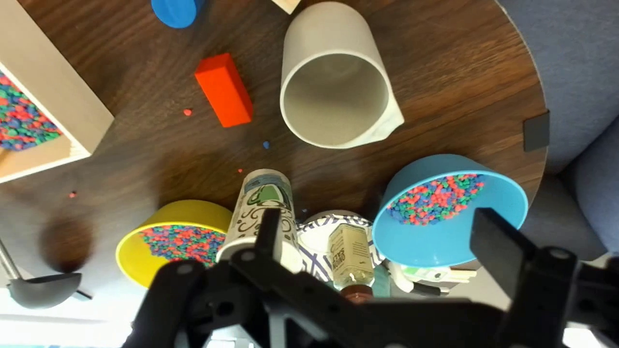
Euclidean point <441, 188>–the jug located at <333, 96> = 20cm
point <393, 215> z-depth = 45cm
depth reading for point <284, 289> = 9cm
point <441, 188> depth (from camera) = 43cm
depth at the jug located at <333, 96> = 32cm
